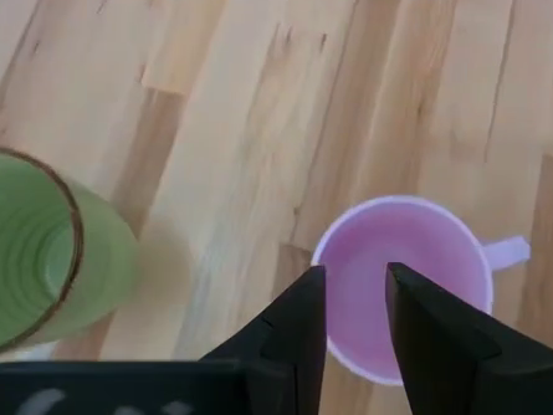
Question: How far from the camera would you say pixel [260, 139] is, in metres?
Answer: 0.292 metres

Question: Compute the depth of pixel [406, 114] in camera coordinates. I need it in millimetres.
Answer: 292 millimetres

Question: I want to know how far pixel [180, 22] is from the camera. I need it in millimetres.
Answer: 313 millimetres

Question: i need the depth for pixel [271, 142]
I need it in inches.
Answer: 11.5 inches

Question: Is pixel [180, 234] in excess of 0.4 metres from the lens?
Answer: No

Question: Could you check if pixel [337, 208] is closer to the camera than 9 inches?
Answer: No

